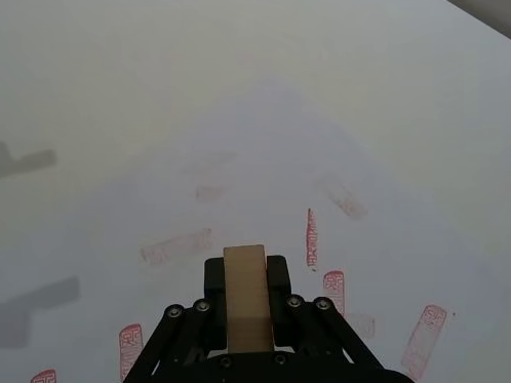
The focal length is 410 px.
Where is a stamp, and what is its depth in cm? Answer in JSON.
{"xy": [424, 337], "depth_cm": 22.1}
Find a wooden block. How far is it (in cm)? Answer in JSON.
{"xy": [246, 283], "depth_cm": 16.3}
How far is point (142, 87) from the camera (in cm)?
28.2
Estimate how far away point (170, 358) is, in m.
0.13
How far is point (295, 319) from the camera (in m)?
0.15
